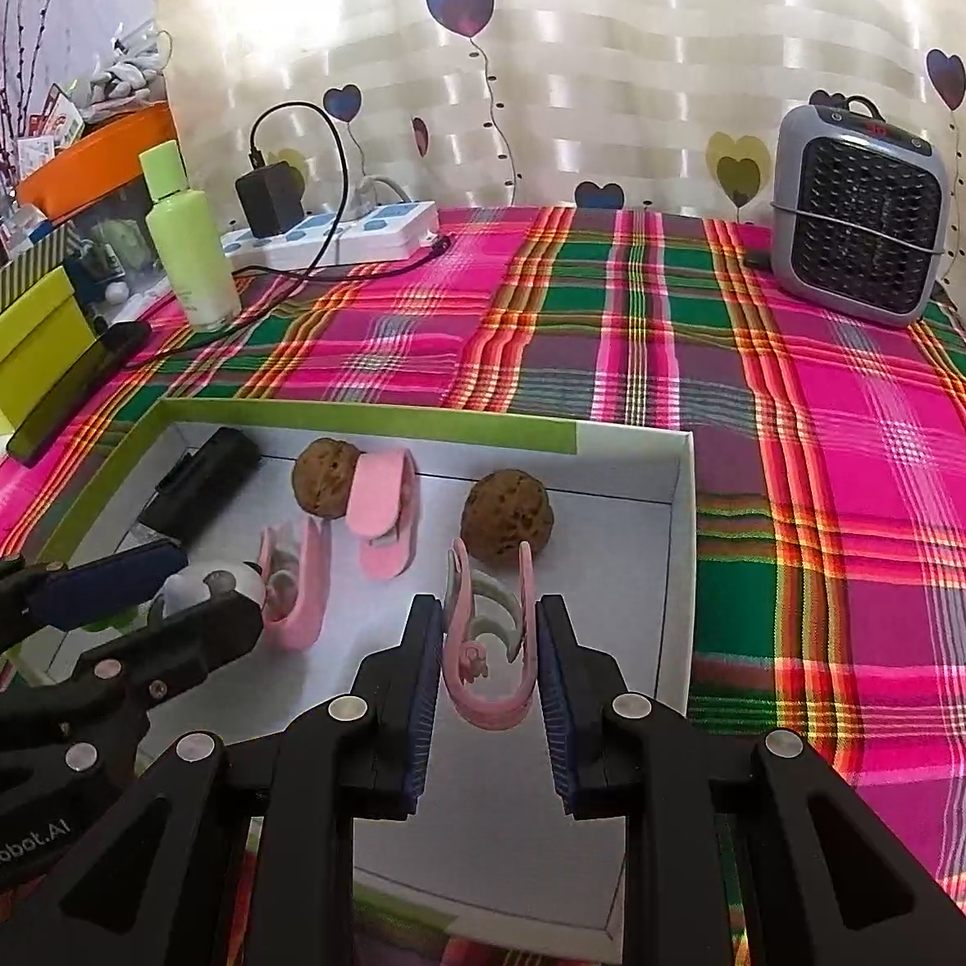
<question>closest to cam between the grey fan heater and the pink clip at pixel (383, 498)?
Options: the grey fan heater | the pink clip</question>
<answer>the pink clip</answer>
<question>Tell me how long the pink clip at pixel (383, 498) is, end to end.
Options: 81 mm | 45 mm</question>
<answer>45 mm</answer>
